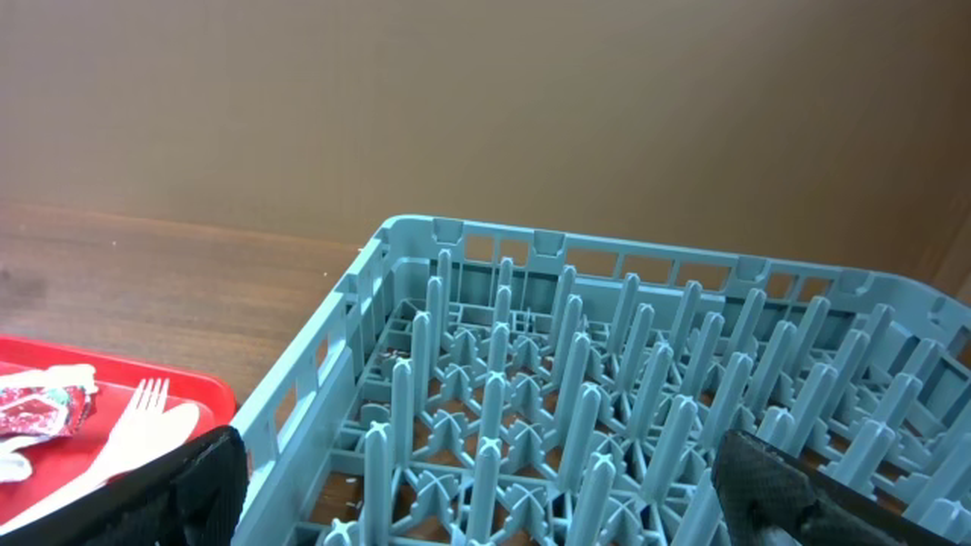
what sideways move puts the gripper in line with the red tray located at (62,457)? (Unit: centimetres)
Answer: Left by 25.8 cm
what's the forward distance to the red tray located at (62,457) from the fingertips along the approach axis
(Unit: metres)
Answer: Approx. 0.152 m
